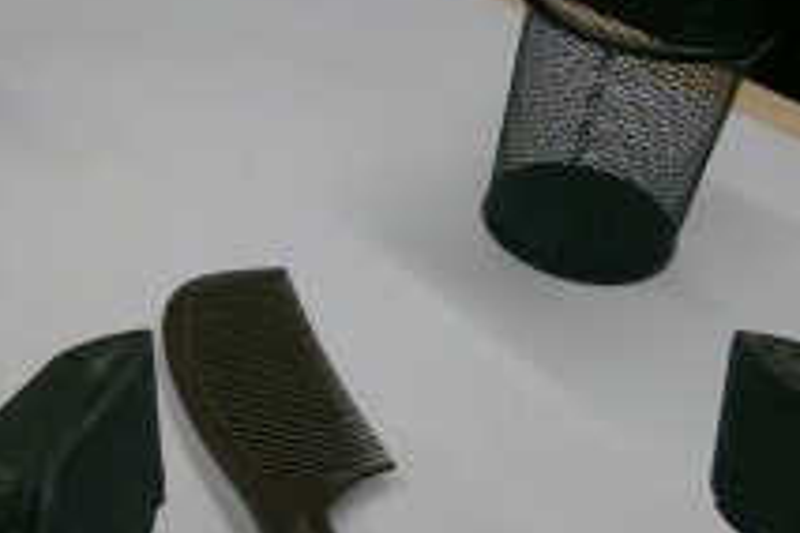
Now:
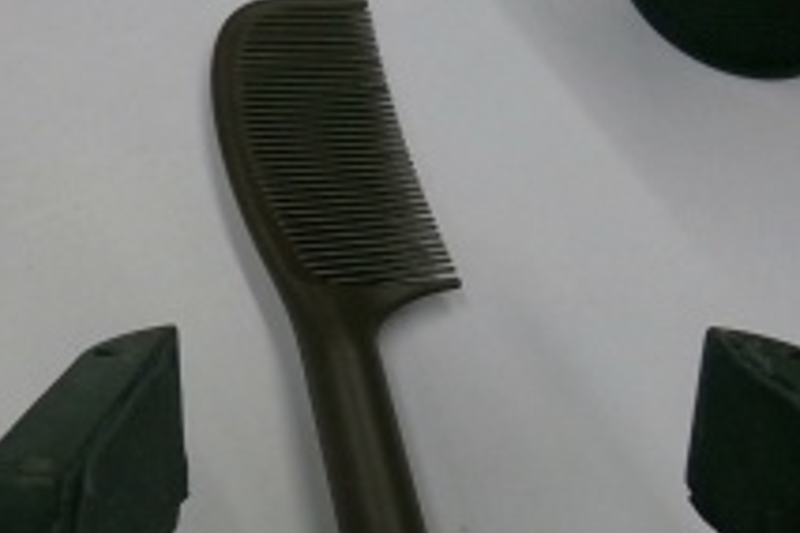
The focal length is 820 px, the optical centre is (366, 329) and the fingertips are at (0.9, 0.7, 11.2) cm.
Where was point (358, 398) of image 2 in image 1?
out of view
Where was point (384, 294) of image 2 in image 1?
[331, 478]
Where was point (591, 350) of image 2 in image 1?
[521, 507]
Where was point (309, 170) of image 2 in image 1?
[254, 393]
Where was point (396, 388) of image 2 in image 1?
out of view
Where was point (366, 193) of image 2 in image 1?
[304, 405]
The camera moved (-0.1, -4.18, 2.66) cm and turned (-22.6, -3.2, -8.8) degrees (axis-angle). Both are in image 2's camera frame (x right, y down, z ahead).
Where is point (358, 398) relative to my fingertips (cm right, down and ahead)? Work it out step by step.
Match in image 1: out of view, so can't triangulate
Depth by eye: about 19.0 cm
Right of the camera = (x - centre x) * depth / focal length = (358 - 366) * 19.0 / 820 = -0.2 cm
Down from the camera = (y - centre y) * depth / focal length = (398 - 329) * 19.0 / 820 = 1.6 cm
From the fingertips = (right, down, depth) - fingertips = (-0.2, 1.6, 19.0) - (0.9, 0.7, 11.2) = (-1.1, 0.9, 7.8) cm
Between the fingers? no
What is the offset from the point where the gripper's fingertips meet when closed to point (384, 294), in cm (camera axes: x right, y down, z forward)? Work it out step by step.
Match in image 1: (331, 478)
Lens distortion: small
Without the rotation = (331, 478) rotated by (22.6, 3.2, 8.8) degrees = (380, 148)
Shift in y = 148 - 294 = -146 px
Pixels from centre = 148 - 329 = -181 px
Depth = (focal length * move down - pixels from centre * move ahead) / shift = (820 * (-4.18) - (-181) * 2.66) / (-146) = (-3427.6 - (-481.46)) / (-146) = -2946.14 / (-146) = 20.2 cm
Right of the camera = (x - centre x) * depth / focal length = (384 - 366) * 20.2 / 820 = 0.4 cm
Down from the camera = (y - centre y) * depth / focal length = (294 - 329) * 20.2 / 820 = -0.9 cm
From the fingertips = (right, down, depth) - fingertips = (0.4, -0.9, 20.2) - (0.9, 0.7, 11.2) = (-0.5, -1.6, 9.0) cm
Between the fingers? no
